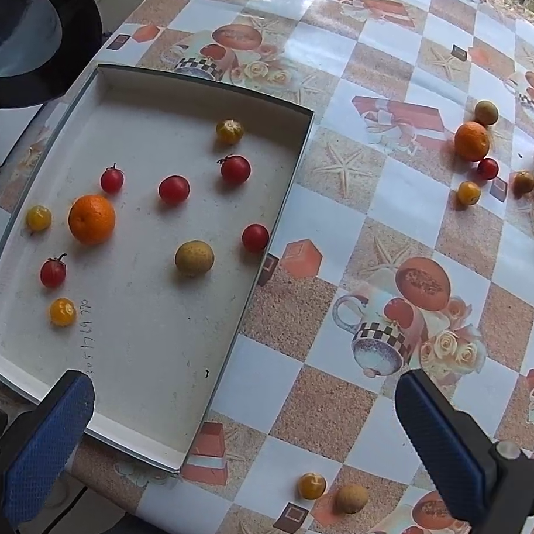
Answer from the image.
Q: Before I do anything, I need to know how wide the tan round fruit at <195, 255> is.
A: My estimate is 1.1 in.
Q: Can you tell how far the tan round fruit at <195, 255> is from the camera?
A: 9.8 in, roughly.
